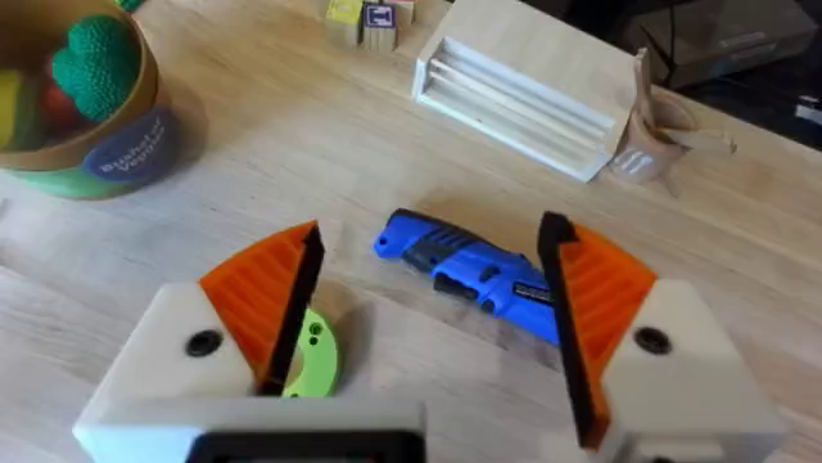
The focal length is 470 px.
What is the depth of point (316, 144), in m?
0.441
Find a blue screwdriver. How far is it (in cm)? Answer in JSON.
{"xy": [475, 269], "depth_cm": 36.0}
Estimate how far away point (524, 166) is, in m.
0.456
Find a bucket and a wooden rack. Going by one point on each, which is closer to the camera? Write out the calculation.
Bucket: at (77, 122), depth: about 32.9 cm
Wooden rack: at (522, 84), depth: about 43.1 cm
Compare the depths: 32.9 < 43.1
Answer: bucket
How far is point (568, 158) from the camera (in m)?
0.451
